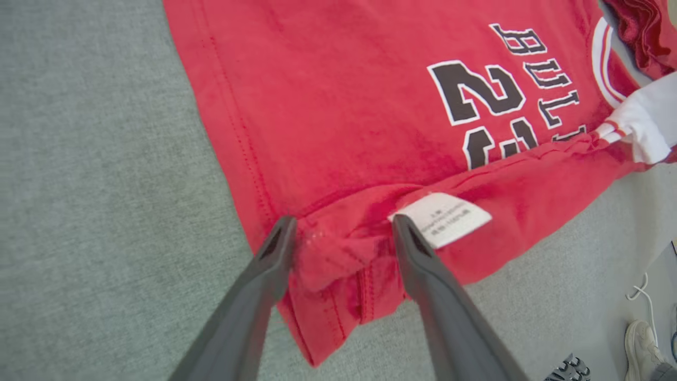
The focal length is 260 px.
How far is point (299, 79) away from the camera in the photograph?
142mm

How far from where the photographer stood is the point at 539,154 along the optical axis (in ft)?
0.579

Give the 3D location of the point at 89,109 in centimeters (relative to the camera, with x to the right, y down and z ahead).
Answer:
(-11.0, -4.1, 10.9)

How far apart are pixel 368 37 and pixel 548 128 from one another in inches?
6.36

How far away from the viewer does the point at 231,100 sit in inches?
4.94

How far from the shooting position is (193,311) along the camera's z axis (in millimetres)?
109

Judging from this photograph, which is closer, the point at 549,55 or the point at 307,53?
the point at 307,53

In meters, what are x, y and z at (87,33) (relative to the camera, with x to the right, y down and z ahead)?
(-0.120, -0.080, 0.114)

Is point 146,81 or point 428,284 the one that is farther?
point 146,81

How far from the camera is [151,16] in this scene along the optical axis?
0.125 metres

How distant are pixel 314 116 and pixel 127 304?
0.121 metres

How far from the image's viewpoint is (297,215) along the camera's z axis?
4.96 inches

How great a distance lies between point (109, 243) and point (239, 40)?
0.113 metres

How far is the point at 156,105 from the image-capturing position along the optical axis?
0.385 ft

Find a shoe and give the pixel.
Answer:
[642, 338]

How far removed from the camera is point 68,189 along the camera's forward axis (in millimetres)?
101

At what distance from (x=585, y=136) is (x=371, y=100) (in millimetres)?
185

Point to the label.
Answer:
[442, 218]

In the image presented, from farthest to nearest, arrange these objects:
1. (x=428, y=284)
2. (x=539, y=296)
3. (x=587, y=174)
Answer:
(x=587, y=174), (x=539, y=296), (x=428, y=284)
